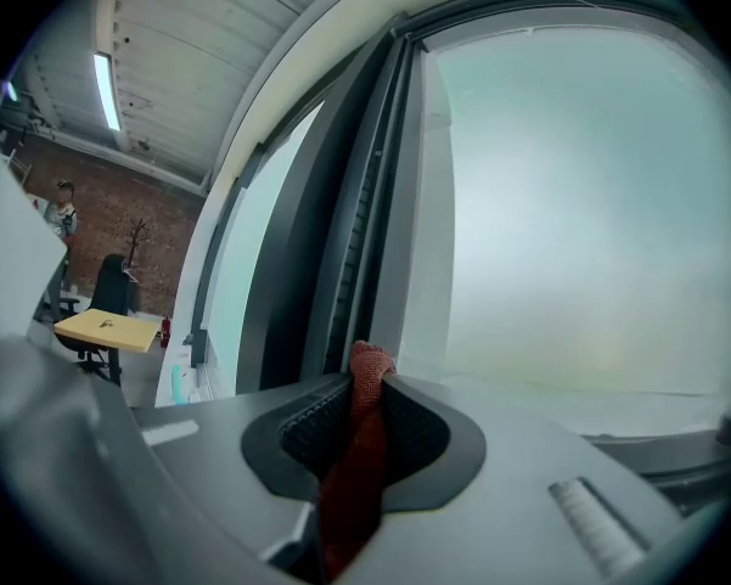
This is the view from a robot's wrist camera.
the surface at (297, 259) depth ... 14.8 cm
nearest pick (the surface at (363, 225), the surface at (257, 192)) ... The surface at (363, 225)
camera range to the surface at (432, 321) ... 17.0 cm
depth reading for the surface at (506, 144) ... 14.0 cm
